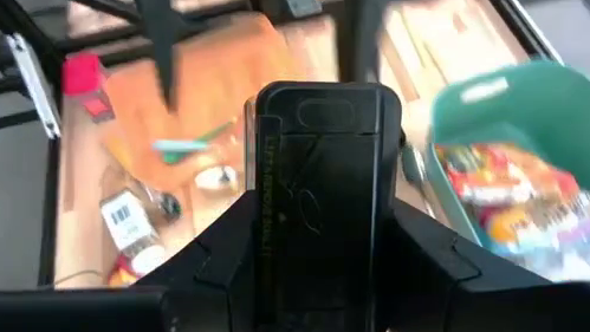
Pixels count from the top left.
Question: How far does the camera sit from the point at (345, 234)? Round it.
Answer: 8 centimetres

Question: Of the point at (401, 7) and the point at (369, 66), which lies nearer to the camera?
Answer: the point at (369, 66)

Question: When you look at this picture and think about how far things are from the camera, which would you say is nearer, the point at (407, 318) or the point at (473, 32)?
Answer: the point at (407, 318)

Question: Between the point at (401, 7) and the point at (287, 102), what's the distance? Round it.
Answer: 65 centimetres

